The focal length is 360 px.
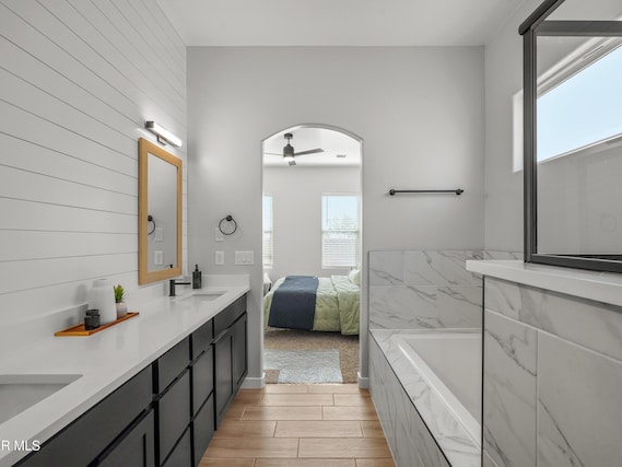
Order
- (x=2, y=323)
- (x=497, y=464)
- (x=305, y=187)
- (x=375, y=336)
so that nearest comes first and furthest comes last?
1. (x=497, y=464)
2. (x=2, y=323)
3. (x=375, y=336)
4. (x=305, y=187)

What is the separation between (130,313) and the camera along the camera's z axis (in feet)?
6.70

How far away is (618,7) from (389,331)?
260cm

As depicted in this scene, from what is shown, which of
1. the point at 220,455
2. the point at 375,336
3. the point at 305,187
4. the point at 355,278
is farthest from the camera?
the point at 305,187

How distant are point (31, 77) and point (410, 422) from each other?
2.26m

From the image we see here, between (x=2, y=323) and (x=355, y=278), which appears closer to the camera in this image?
(x=2, y=323)

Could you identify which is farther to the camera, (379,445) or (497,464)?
(379,445)

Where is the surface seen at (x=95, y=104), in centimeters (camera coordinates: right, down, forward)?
(-109, -65, 184)

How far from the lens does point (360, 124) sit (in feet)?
10.3

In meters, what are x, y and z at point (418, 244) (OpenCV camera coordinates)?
(0.93, 0.10, 3.15)

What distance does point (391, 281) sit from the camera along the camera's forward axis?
3.11m

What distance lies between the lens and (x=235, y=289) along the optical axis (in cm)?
295

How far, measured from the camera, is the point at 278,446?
2.27 metres

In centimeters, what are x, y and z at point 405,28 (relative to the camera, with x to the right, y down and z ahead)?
(75, -163, 288)

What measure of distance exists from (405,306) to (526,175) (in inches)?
83.6

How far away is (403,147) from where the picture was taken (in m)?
3.14

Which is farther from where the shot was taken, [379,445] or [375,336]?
[375,336]

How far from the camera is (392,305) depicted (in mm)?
3106

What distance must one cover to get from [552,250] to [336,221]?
652cm

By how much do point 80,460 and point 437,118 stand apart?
320 centimetres

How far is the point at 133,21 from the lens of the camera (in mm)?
2239

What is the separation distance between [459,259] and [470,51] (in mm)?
1803

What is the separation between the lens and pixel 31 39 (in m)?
1.43
